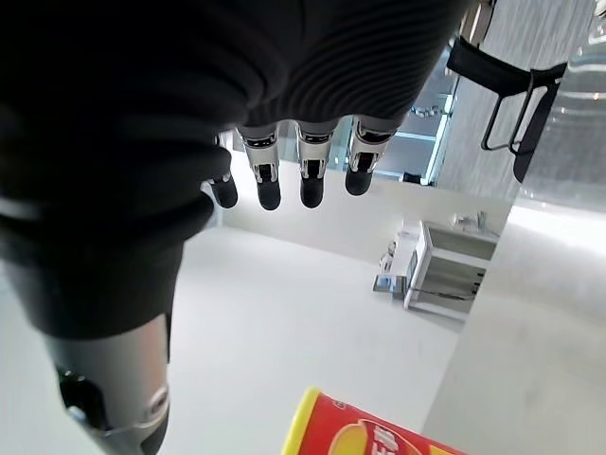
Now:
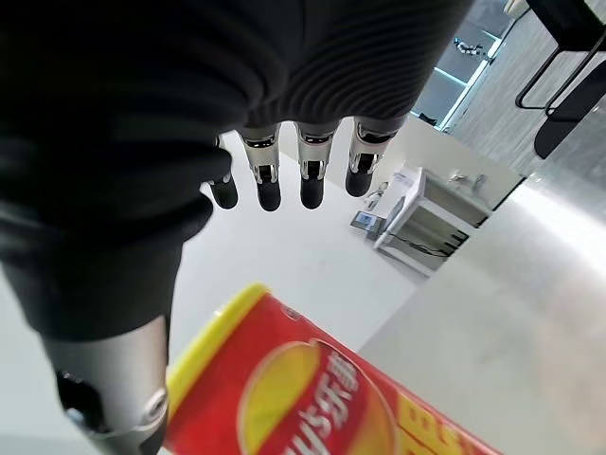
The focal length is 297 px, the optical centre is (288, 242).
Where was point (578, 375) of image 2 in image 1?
[582, 391]
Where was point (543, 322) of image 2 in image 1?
[548, 350]
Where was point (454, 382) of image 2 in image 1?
[501, 429]
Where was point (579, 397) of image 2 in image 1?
[587, 410]
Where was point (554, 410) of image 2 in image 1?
[575, 429]
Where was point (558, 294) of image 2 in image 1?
[551, 321]
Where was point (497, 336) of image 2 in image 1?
[521, 373]
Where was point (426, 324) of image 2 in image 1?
[466, 377]
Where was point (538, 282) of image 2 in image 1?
[535, 313]
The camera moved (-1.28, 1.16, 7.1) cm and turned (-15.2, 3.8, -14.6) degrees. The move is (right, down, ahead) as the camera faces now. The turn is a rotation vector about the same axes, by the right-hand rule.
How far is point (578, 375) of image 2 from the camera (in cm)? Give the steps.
Match in image 1: (582, 391)
Lens distortion: small
Corrected for the turn = (582, 391) rotated by (15.2, -3.8, 14.6) degrees = (487, 352)
Disparity in x = 487 - 578 = -91 px
Pixels from centre = 487 - 288 = 199 px
Depth = (focal length × move right - pixels from centre × move ahead) / disparity = (297 × (-1.28) - 199 × 7.1) / (-91) = (-380.16 - 1412.9) / (-91) = -1793.06 / (-91) = 19.7 cm
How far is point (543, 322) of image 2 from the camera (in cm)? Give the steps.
Match in image 1: (548, 350)
Lens distortion: small
Corrected for the turn = (548, 350) rotated by (15.2, -3.8, 14.6) degrees = (476, 315)
Disparity in x = 476 - 543 = -67 px
Pixels from centre = 476 - 288 = 188 px
Depth = (focal length × move right - pixels from centre × move ahead) / disparity = (297 × (-1.28) - 188 × 7.1) / (-67) = (-380.16 - 1334.8) / (-67) = -1714.96 / (-67) = 25.6 cm
